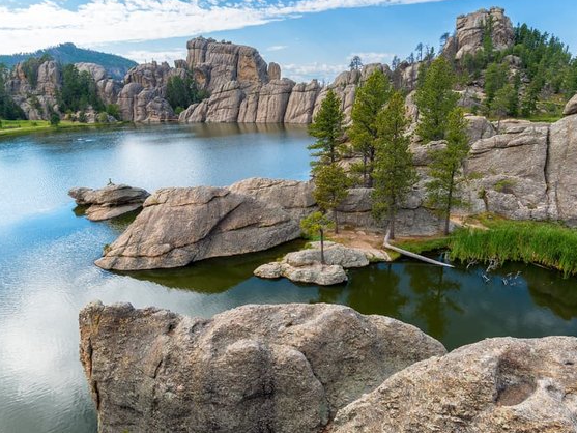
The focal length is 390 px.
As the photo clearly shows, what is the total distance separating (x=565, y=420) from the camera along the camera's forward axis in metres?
6.01

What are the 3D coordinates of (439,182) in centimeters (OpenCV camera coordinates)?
(1377, -308, 3501)

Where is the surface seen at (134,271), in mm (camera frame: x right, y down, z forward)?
(-12659, 4521, 33116)

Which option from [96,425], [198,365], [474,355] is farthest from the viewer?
[96,425]

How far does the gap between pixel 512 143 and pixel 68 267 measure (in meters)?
45.4

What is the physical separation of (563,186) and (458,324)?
77.4 feet

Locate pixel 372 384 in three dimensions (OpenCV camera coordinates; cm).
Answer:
(267, 530, 1254)

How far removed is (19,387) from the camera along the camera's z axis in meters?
20.8

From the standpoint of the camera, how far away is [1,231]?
41932 millimetres

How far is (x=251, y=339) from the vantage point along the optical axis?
1219cm

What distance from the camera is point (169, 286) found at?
102 ft

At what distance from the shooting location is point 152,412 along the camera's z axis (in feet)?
41.6

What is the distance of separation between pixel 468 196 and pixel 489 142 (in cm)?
756

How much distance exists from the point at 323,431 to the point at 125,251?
1055 inches

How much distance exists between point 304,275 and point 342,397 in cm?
1776

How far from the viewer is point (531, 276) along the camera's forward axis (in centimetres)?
2949

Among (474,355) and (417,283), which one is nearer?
(474,355)

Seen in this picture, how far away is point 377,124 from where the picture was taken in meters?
36.9

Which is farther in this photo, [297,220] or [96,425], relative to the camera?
[297,220]

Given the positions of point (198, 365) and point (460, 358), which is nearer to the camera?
point (460, 358)

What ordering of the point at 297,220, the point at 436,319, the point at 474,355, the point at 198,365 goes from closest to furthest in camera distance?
the point at 474,355 < the point at 198,365 < the point at 436,319 < the point at 297,220

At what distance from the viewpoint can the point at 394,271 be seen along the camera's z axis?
3169 cm

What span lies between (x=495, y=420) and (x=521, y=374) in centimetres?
134
